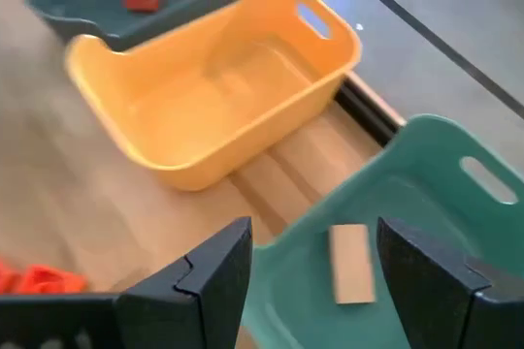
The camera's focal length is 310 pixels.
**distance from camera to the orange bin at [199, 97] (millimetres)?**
316 millimetres.

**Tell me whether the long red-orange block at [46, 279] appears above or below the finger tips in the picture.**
Below.

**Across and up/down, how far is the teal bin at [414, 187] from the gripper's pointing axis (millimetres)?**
Right by 107 millimetres, down by 56 millimetres.

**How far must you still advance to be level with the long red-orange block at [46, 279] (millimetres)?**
82 millimetres.

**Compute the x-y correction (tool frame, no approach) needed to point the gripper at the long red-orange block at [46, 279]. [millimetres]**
Left by 180 millimetres, down by 88 millimetres.

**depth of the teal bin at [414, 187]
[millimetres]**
291 millimetres.

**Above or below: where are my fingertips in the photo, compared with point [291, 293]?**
Above.

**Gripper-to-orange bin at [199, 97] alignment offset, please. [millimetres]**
Left by 101 millimetres, up by 19 millimetres.

